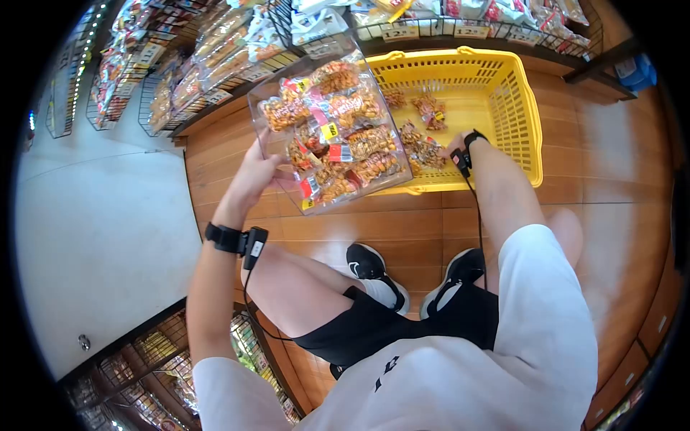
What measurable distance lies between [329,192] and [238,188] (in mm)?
161

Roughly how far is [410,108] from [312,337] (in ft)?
2.268

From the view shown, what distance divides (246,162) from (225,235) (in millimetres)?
117

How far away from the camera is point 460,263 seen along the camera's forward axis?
66.5cm

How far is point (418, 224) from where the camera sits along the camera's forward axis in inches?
27.85

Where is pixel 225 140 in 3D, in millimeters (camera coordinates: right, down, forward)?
(-651, -412, 922)

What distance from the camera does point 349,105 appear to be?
1.029ft

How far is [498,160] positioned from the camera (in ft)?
0.912

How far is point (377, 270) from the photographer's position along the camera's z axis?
0.707 meters

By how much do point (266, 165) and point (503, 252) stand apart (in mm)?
348

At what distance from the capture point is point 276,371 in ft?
3.448

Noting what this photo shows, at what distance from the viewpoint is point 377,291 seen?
2.064 feet

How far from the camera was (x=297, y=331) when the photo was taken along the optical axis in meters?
0.407

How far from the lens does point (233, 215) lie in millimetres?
287

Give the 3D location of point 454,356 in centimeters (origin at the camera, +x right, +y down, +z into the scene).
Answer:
(11.3, 15.3, 19.9)

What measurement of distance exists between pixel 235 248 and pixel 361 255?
492mm

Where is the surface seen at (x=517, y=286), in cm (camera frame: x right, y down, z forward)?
(17.2, 6.8, 18.1)
